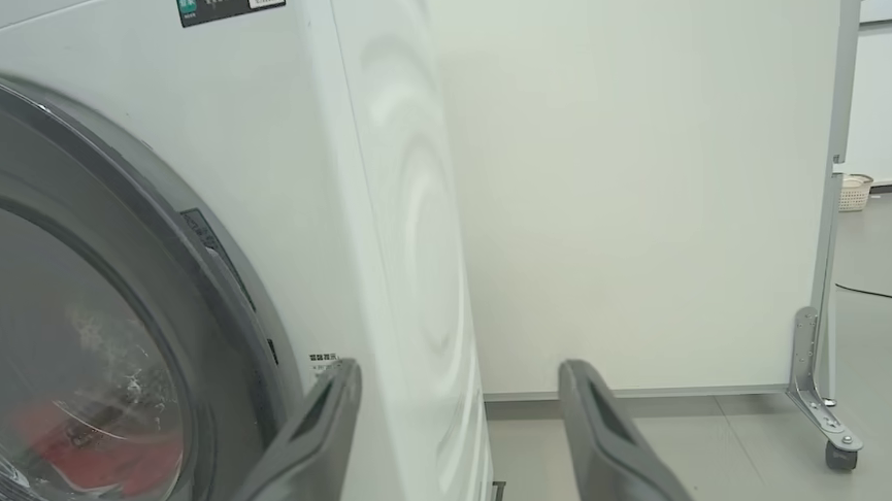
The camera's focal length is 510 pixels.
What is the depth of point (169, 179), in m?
0.29
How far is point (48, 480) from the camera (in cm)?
45.2
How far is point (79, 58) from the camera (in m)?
0.28
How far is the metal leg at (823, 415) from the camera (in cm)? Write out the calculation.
Actual size ≈ 22.7 cm
Edge pixels: (794, 327), (842, 469)
Apparent size = sqrt((842 - 794)^2 + (469 - 327)^2) = 150 px
Depth = focal length * actual size / apparent size = 510 * 22.7 / 150 = 77.2 cm
